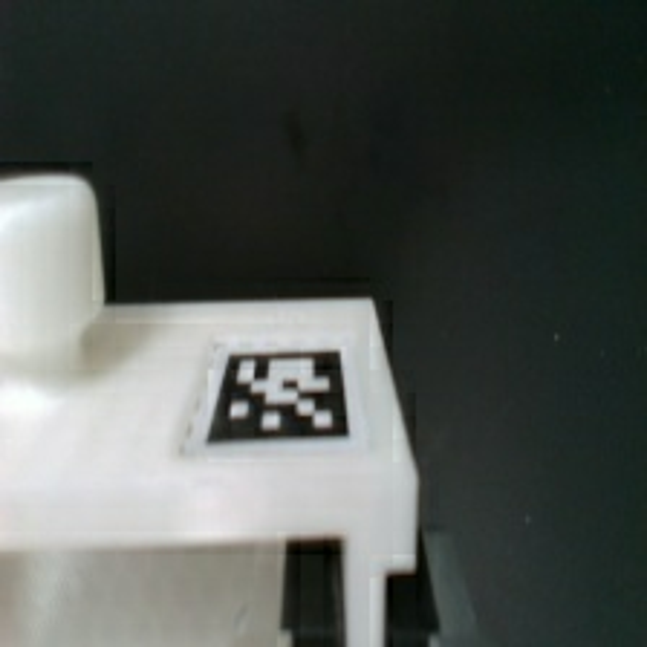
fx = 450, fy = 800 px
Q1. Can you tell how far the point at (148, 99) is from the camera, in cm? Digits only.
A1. 10.2

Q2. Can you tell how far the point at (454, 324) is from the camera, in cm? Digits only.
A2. 11.1

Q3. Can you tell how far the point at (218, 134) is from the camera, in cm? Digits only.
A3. 10.3

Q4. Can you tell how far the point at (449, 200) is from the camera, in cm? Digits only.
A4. 10.6

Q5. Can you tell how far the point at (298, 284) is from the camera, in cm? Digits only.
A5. 10.9

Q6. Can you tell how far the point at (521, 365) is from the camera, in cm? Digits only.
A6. 11.3

